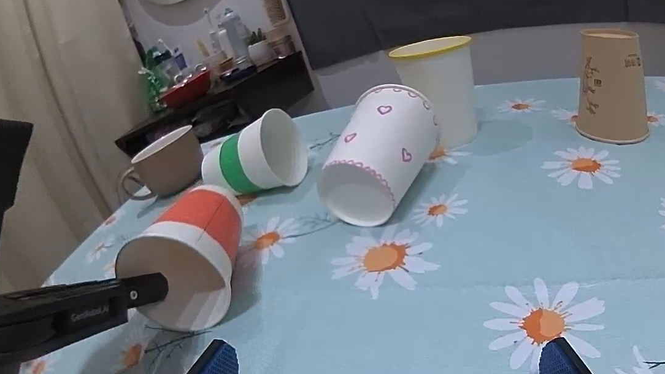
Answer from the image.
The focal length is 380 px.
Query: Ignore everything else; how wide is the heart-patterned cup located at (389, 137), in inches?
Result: 2
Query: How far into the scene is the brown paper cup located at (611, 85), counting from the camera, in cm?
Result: 24
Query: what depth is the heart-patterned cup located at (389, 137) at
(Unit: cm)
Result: 24
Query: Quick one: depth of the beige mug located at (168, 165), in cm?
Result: 42
